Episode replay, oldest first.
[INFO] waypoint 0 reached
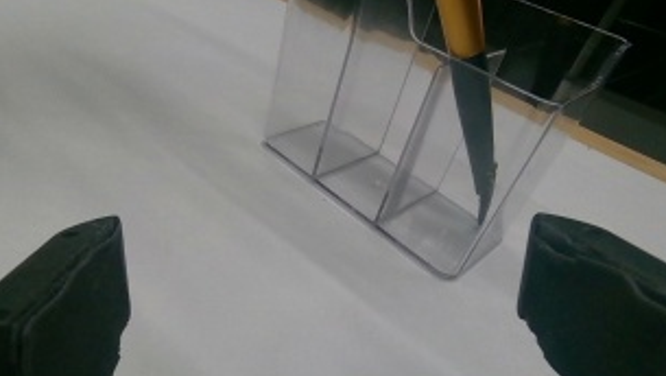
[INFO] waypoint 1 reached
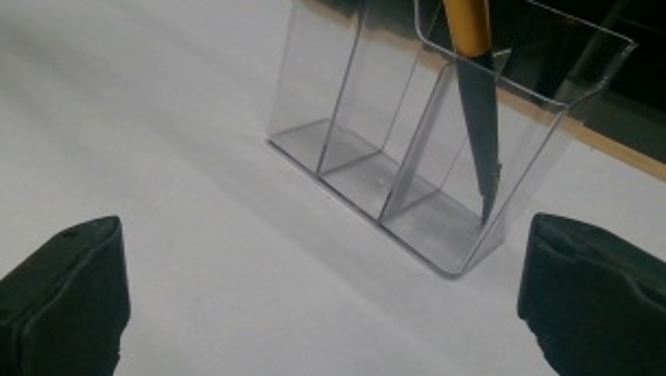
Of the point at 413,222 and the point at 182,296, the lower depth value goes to the point at 182,296.
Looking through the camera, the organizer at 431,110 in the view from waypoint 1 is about 19.1 cm away.
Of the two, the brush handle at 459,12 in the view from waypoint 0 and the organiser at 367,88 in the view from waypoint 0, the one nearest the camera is the brush handle.
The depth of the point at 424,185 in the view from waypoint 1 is 20.4 cm.
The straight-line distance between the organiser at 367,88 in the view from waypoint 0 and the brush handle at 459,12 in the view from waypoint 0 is 5.0 cm.
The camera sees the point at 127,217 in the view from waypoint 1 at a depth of 19.0 cm.
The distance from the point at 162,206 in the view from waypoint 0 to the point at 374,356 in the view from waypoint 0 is 10.9 cm.
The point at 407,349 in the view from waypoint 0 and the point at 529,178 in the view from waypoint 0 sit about 8.2 cm from each other.
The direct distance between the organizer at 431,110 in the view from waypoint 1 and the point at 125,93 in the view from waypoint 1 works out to 17.8 cm.
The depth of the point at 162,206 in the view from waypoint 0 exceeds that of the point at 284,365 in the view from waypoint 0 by 4.6 cm.
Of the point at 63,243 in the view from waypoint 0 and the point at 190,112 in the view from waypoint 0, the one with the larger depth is the point at 190,112 in the view from waypoint 0.
